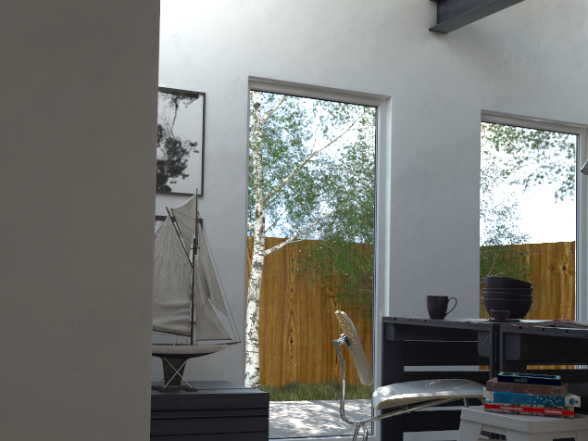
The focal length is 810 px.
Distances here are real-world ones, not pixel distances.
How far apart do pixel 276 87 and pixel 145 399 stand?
2.79 metres

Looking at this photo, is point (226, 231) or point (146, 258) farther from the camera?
point (226, 231)

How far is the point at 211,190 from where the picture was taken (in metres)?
4.51

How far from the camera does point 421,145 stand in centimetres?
524

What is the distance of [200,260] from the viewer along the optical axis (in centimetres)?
396

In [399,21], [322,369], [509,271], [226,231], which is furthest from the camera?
[509,271]

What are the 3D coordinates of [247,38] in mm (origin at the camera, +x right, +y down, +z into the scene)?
(-260, -1038, 4691)

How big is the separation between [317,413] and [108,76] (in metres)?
2.98

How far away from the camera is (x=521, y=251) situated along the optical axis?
5.68 meters

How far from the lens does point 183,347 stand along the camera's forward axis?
3.81 meters

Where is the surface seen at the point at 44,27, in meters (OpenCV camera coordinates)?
(-0.72, -0.57, 2.33)

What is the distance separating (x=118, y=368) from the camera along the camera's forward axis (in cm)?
236

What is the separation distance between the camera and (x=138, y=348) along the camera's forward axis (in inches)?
94.3

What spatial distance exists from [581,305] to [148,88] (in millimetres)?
4292

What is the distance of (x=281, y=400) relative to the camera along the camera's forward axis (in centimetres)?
473

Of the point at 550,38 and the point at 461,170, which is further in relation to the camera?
the point at 550,38

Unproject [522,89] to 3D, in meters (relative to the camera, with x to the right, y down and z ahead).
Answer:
(1.51, -0.86, 5.68)

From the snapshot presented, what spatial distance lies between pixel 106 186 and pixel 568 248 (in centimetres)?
427

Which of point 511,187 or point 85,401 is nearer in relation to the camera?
point 85,401

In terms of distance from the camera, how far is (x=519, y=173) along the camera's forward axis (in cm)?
571

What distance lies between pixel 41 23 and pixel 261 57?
98.0 inches

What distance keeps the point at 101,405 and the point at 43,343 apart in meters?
0.25

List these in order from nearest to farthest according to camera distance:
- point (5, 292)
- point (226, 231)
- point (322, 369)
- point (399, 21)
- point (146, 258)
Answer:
point (5, 292)
point (146, 258)
point (226, 231)
point (322, 369)
point (399, 21)
